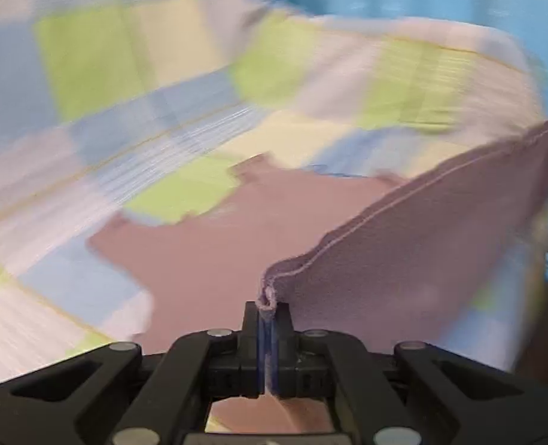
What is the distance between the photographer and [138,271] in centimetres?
42.2

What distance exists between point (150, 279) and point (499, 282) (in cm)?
33.4

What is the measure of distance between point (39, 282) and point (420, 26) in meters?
0.67

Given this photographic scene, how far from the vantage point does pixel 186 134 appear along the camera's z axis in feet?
2.27

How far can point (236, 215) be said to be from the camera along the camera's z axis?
49.9 cm

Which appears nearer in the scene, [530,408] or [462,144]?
[530,408]

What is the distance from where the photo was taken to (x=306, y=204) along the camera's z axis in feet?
1.66

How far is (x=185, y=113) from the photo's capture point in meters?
0.70

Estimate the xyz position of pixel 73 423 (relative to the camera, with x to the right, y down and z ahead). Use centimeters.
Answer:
(-3.2, 3.2, 6.2)

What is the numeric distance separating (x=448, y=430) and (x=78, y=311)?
1.238ft

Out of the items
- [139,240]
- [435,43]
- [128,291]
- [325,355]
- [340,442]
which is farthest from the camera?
[435,43]

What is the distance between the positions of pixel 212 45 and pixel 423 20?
37.1cm

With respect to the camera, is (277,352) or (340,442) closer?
(340,442)

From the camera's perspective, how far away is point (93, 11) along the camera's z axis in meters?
0.55

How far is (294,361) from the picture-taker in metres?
0.10

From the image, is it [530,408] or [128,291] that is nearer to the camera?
[530,408]

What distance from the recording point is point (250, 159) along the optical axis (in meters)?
0.64

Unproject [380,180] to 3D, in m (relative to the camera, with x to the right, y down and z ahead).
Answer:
(0.133, -0.051, 0.549)

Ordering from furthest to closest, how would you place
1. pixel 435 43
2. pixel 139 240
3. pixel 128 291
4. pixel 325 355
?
pixel 435 43 → pixel 139 240 → pixel 128 291 → pixel 325 355

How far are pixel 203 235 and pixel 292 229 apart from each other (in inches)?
3.69

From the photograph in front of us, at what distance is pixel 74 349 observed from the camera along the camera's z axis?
0.33m

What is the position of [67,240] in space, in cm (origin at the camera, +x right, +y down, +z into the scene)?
(-23.7, 2.2, 47.7)
